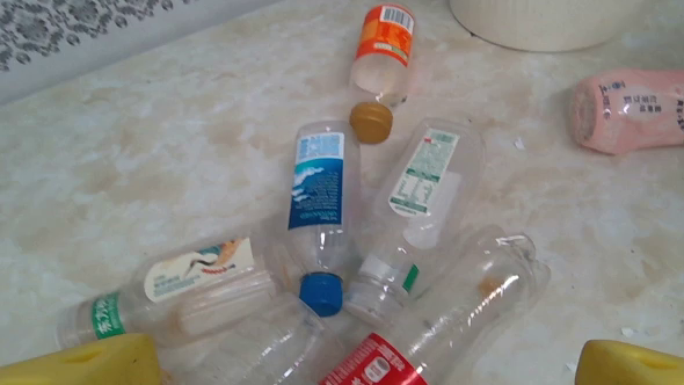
After rotating the image 180 degrees, would the orange-labelled bottle near column 383, row 37 be shown higher than the blue-labelled bottle near column 318, row 184? -> No.
Suppose the photo is turned upside down. Does the orange-labelled bottle near column 383, row 37 end up nearer the bottom than the blue-labelled bottle near column 318, row 184? -> Yes.
